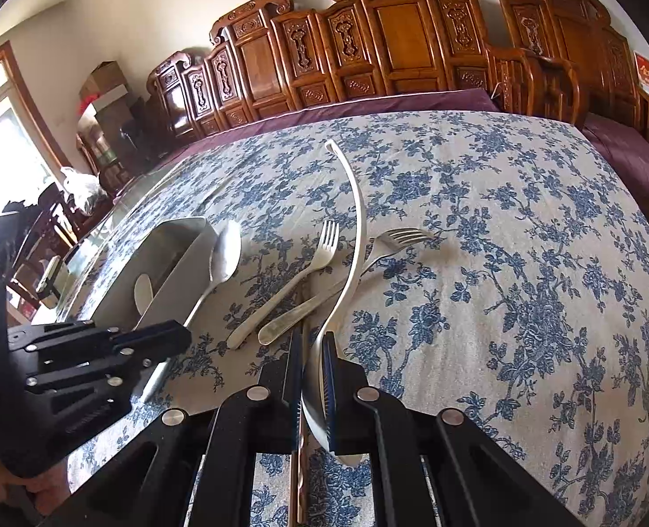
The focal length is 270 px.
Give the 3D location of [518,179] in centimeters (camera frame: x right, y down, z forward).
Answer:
(23.9, -10.5, 26.1)

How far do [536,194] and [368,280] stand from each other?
230 millimetres

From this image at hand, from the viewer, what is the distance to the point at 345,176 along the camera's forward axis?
0.358 m

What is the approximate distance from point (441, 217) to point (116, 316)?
0.397 m

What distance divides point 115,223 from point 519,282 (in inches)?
35.17

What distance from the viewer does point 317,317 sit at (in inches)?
8.64

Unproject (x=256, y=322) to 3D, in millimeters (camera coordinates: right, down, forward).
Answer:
(-57, 51, 224)

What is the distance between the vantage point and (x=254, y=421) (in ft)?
0.210

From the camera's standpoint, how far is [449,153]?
333mm

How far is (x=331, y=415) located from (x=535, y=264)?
221mm

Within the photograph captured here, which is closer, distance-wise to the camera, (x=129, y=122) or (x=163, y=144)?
(x=129, y=122)

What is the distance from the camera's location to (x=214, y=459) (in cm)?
4.5

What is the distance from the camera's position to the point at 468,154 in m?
0.320

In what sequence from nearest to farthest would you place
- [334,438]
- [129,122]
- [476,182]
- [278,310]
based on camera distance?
[334,438]
[278,310]
[476,182]
[129,122]

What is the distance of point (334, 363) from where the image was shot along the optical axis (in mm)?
93

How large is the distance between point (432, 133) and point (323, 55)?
36.50 inches

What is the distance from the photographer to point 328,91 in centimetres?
106.2

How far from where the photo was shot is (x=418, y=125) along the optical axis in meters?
0.421

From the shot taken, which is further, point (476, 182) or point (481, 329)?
point (476, 182)

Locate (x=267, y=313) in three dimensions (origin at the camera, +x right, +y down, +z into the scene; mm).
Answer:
(-49, 43, 229)

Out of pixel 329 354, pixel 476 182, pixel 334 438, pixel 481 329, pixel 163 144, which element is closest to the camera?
pixel 334 438

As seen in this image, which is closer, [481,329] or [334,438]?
[334,438]

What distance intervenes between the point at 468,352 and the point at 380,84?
1.152 m
